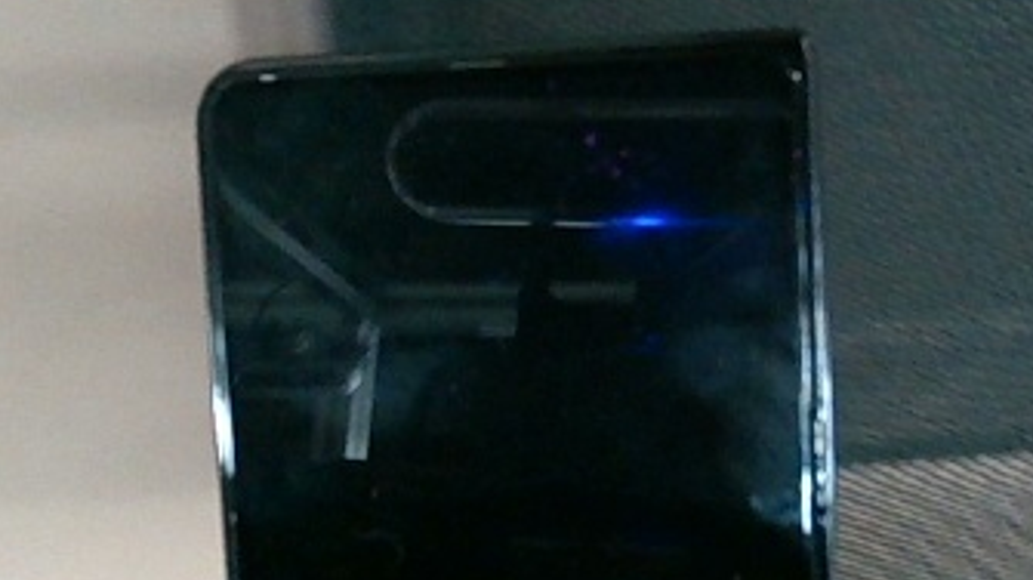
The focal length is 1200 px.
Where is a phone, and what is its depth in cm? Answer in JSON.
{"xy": [516, 285], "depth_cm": 13.3}
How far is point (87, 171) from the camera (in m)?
0.340
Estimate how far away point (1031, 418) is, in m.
0.362
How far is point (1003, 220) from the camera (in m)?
0.372
